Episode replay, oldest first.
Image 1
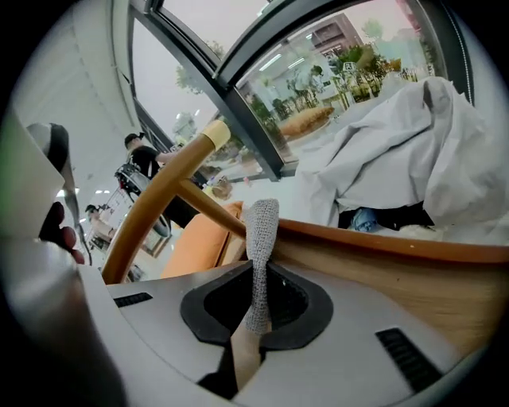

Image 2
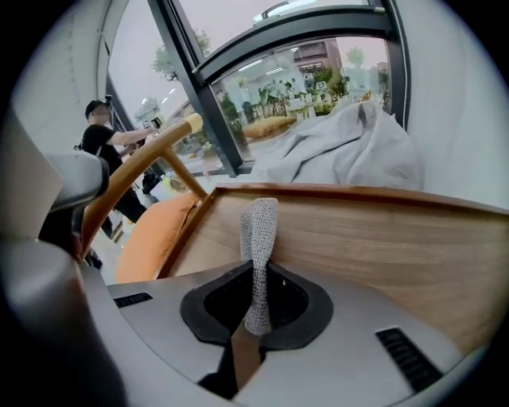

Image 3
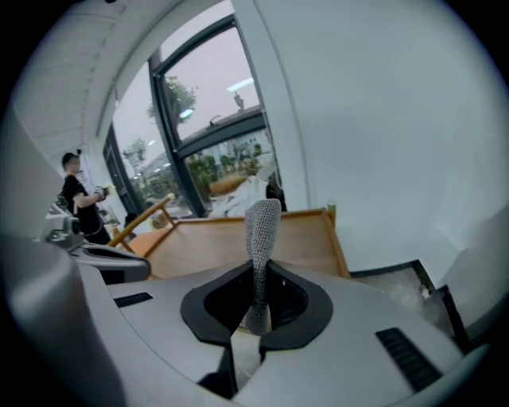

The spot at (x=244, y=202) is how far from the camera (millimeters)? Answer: 608 millimetres
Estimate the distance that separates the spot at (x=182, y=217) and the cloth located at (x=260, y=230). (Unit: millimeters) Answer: 1441 millimetres
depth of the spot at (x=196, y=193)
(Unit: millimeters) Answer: 1097 millimetres
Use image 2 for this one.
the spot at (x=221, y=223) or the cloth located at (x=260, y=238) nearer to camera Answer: the cloth located at (x=260, y=238)
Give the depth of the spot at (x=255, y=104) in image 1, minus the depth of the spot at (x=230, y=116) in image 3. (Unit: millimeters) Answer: -137 millimetres
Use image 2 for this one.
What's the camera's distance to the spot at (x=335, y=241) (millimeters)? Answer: 101 millimetres
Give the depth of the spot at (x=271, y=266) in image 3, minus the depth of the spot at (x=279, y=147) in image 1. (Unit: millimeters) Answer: -639 millimetres
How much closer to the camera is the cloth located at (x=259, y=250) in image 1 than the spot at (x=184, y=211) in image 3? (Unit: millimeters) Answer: 1224 millimetres
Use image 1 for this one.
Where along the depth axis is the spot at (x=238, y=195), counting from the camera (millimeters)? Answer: 1001 millimetres
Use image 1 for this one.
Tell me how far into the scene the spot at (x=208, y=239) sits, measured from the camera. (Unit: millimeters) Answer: 459 millimetres
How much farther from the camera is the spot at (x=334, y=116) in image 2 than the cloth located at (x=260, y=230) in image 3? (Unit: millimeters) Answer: 248 millimetres
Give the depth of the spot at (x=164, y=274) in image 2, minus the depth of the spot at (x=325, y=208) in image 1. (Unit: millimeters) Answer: -217 millimetres
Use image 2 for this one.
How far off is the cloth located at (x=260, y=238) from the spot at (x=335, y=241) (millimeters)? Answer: 72 millimetres
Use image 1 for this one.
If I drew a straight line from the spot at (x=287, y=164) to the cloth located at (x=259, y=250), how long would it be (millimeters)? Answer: 727 millimetres
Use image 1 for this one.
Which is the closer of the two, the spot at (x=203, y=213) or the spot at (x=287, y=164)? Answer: the spot at (x=203, y=213)
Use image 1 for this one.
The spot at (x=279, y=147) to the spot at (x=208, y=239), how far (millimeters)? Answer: 672 millimetres
